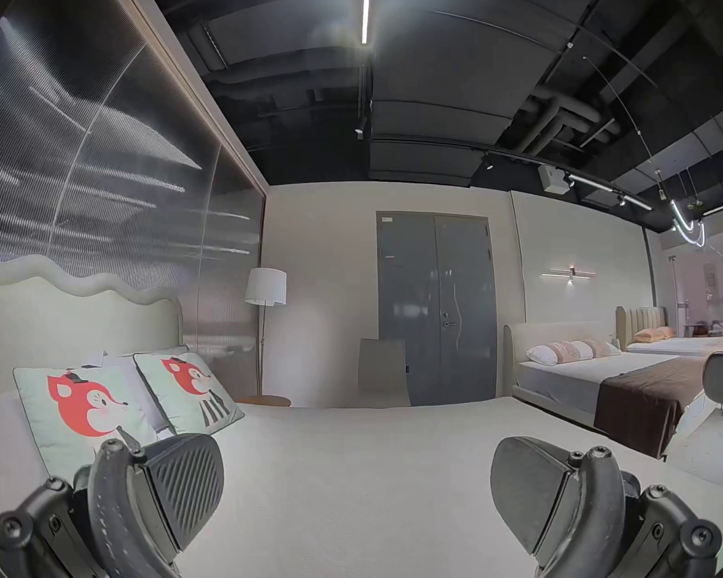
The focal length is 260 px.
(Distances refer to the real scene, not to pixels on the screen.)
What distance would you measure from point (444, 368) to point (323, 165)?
2.943 meters

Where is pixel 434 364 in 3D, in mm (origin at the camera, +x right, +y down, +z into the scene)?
(837, 844, 2839)

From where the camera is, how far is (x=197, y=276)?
1.704m

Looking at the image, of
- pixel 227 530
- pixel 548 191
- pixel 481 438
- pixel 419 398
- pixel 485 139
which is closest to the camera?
pixel 227 530

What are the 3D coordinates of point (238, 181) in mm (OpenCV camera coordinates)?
(-1235, -1118, 2363)

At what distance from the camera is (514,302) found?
295.8 cm

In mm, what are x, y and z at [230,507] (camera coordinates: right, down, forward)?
(-301, 487, 406)

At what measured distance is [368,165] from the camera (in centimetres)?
301.1

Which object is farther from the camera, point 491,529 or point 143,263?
point 143,263

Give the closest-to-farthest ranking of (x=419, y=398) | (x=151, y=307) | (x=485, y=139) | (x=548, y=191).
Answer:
(x=151, y=307)
(x=485, y=139)
(x=419, y=398)
(x=548, y=191)

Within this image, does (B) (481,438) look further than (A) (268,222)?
No

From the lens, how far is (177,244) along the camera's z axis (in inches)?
57.28

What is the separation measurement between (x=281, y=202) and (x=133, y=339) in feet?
8.333

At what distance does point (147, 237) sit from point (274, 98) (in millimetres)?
2609

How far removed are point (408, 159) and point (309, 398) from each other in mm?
2899

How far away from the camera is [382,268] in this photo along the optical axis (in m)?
2.995

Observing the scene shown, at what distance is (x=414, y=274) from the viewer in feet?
9.837

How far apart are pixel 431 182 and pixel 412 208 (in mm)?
461

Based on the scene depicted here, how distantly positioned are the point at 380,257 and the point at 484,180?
1.903m

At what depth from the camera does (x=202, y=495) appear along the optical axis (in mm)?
73

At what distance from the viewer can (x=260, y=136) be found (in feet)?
10.896

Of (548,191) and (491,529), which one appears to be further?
(548,191)

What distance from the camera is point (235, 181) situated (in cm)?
230.9
